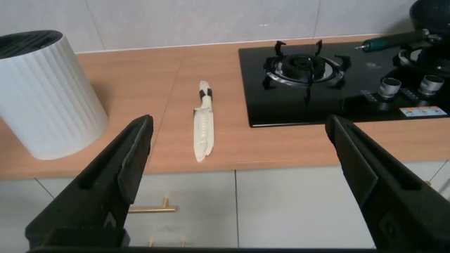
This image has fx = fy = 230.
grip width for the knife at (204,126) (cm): 3.9
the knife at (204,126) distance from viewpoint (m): 0.439
